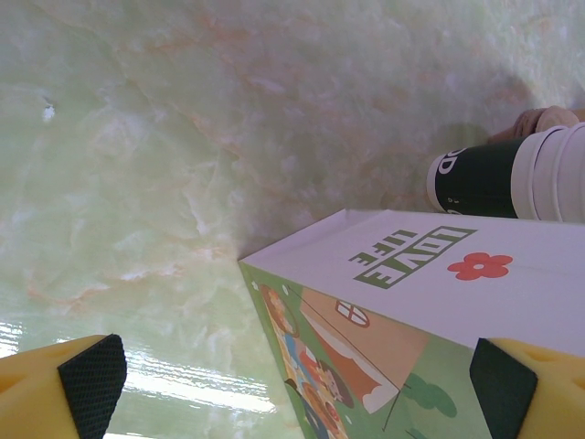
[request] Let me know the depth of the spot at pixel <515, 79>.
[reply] ~438 mm
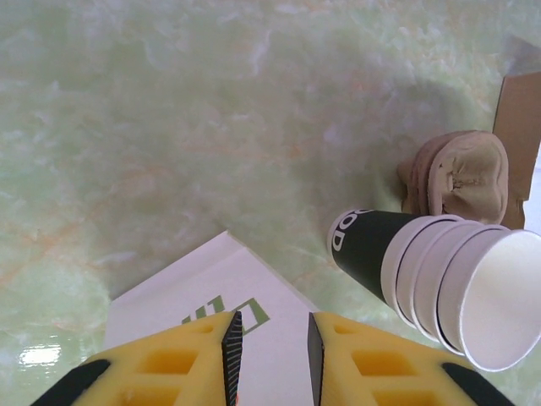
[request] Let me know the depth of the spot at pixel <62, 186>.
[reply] ~241 mm
